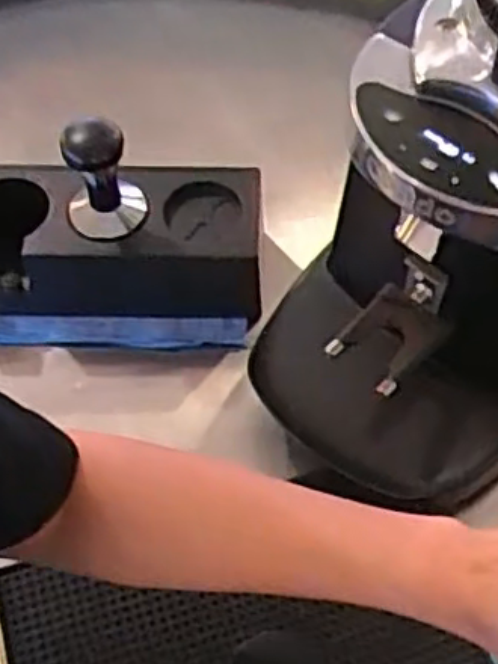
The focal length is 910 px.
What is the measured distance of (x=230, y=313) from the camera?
28.12 inches

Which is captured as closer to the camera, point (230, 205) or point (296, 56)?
point (230, 205)

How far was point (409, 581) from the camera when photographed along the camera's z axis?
0.420 metres

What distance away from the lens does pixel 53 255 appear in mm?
668

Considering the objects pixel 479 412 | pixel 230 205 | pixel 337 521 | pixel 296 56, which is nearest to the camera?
pixel 337 521

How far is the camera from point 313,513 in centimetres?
44.1

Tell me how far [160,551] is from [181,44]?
599 millimetres

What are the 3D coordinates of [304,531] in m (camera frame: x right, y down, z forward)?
(0.027, 0.097, 0.437)

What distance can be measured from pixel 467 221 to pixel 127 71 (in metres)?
0.546

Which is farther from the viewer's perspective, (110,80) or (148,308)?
(110,80)

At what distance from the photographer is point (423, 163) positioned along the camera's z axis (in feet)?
1.538

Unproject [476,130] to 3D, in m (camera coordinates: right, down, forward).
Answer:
(0.120, -0.106, 0.480)

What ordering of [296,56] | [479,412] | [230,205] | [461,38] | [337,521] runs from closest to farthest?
[337,521]
[461,38]
[479,412]
[230,205]
[296,56]

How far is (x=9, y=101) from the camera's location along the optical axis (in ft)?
3.018

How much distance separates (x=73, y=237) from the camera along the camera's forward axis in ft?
2.203

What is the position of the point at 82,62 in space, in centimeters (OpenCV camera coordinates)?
(-16.6, -26.8, 92.4)

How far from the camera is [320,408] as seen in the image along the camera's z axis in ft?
2.012

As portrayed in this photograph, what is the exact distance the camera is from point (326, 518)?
0.441 m

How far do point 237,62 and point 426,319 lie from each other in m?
0.420

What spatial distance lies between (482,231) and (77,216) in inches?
12.81

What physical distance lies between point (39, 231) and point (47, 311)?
7.1 centimetres

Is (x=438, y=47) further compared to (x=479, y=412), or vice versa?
(x=479, y=412)
